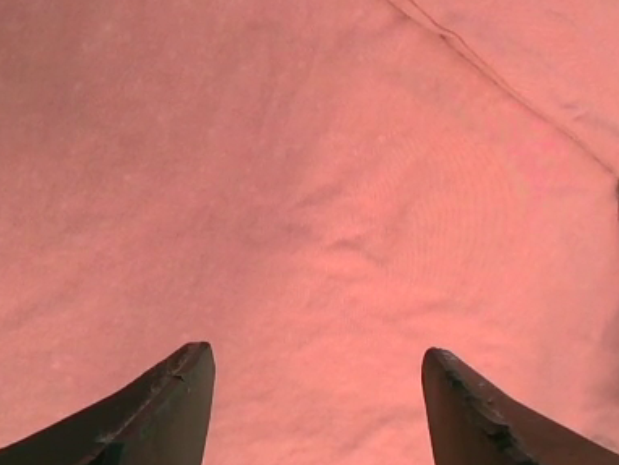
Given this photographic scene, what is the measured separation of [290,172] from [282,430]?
0.395 feet

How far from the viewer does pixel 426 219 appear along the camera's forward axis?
295 mm

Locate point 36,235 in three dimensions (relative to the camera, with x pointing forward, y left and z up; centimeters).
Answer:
(20.4, 8.7, -0.1)

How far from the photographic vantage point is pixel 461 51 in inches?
10.74

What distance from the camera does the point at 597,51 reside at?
0.319 m

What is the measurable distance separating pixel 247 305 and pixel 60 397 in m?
0.077

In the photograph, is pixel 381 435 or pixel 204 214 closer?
pixel 204 214

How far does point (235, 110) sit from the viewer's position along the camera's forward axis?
0.228m

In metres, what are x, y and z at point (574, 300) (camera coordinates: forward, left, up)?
(0.386, -0.165, -0.042)

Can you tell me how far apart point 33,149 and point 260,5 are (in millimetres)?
89

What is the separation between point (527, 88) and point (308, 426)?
0.627 feet

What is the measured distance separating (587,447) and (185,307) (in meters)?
0.178

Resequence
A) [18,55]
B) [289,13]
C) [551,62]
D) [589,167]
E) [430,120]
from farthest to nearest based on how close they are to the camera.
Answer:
[589,167]
[551,62]
[430,120]
[289,13]
[18,55]

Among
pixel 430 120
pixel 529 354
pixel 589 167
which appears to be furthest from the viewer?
pixel 529 354

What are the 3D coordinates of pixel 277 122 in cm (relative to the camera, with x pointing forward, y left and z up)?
(23.8, 1.2, 4.1)

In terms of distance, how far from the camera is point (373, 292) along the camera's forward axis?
0.954 feet

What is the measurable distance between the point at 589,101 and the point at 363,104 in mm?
143

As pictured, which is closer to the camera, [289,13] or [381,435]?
[289,13]

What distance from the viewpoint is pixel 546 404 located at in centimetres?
40.7

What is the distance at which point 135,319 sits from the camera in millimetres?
231

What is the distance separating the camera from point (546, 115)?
1.033 ft

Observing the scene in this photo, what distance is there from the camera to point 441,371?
0.434 ft

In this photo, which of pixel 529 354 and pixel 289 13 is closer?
pixel 289 13
